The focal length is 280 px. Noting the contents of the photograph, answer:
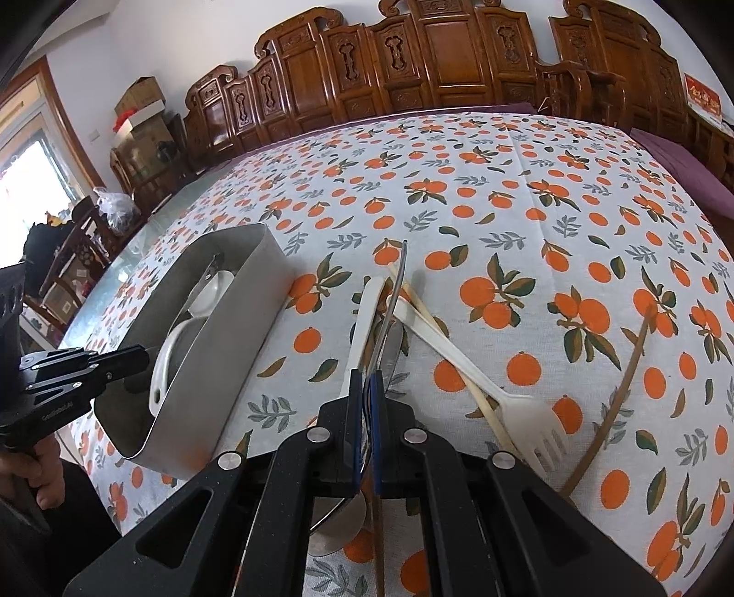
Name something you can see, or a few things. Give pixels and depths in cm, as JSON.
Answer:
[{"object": "plastic fork", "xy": [528, 409], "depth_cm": 11.3}]

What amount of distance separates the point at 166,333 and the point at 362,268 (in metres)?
0.204

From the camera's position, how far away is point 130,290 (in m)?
0.394

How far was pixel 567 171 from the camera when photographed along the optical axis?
25.0cm

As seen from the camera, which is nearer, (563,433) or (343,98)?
(563,433)

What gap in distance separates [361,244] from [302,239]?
75 mm

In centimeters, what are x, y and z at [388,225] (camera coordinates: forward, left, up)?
(25.8, -2.2, 7.9)

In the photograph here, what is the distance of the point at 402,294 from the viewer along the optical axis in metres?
0.198

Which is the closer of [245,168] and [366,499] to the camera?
[366,499]

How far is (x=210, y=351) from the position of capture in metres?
0.159

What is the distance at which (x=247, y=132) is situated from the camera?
132.4 centimetres

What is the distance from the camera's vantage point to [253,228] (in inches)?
8.90

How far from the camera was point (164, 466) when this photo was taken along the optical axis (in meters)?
0.122

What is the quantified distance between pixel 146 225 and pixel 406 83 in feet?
3.800

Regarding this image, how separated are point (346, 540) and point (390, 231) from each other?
237 millimetres

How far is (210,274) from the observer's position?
0.247 metres

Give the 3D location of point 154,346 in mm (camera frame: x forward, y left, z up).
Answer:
(217, 204, -35)

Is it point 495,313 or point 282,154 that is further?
point 282,154
